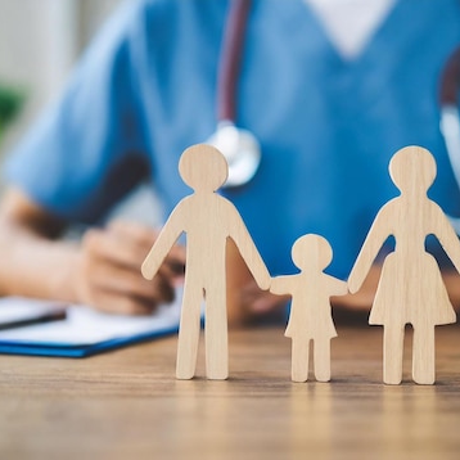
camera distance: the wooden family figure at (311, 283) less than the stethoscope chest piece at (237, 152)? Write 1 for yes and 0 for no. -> 1
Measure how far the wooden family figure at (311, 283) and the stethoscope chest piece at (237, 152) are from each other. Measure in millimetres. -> About 312mm.
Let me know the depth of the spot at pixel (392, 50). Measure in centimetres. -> About 88.2cm.
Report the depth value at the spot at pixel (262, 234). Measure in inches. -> About 35.0in.
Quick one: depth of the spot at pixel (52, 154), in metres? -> About 0.926m.
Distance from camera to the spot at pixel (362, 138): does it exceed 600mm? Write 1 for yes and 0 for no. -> 1
